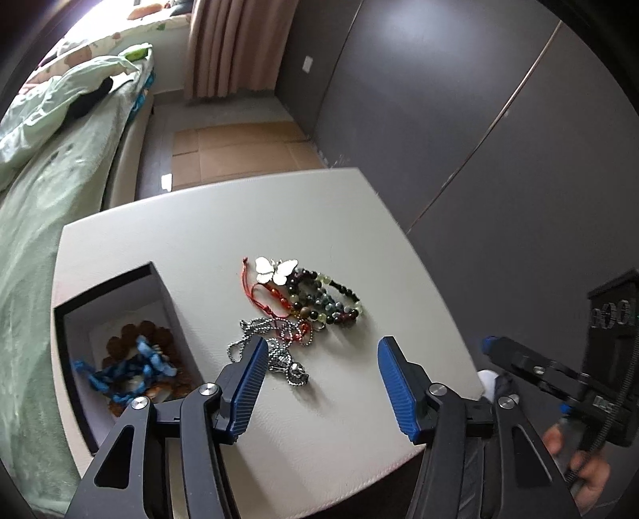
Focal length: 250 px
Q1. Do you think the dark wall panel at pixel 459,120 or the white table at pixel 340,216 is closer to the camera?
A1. white table

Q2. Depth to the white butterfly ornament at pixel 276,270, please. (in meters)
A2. 0.222

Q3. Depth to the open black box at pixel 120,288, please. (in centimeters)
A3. 13.7

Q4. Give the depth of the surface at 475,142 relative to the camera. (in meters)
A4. 0.430

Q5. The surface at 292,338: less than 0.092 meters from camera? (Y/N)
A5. N

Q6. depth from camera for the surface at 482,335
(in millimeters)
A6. 546

